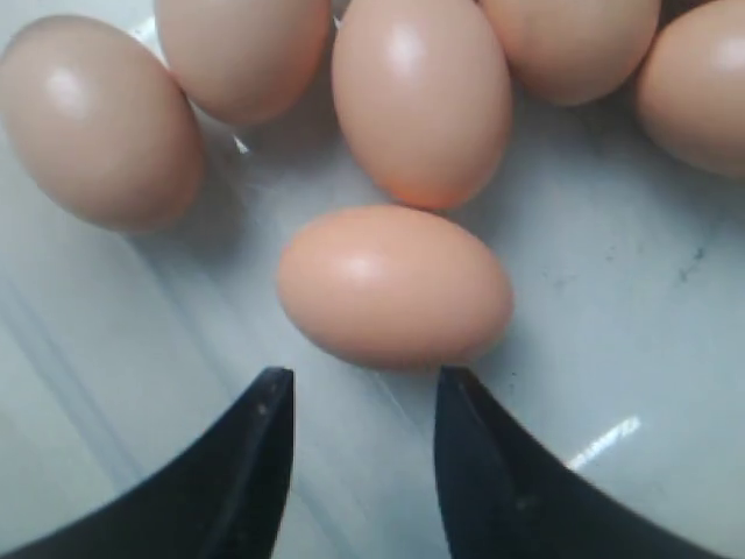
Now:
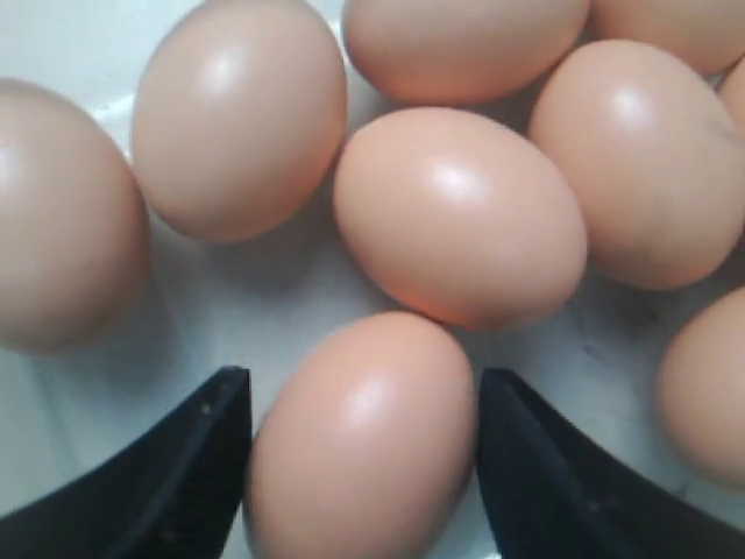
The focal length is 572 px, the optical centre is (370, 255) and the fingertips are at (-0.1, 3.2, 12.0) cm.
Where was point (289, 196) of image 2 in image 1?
[291, 77]
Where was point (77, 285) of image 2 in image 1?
[149, 167]
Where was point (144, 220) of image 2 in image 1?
[187, 111]
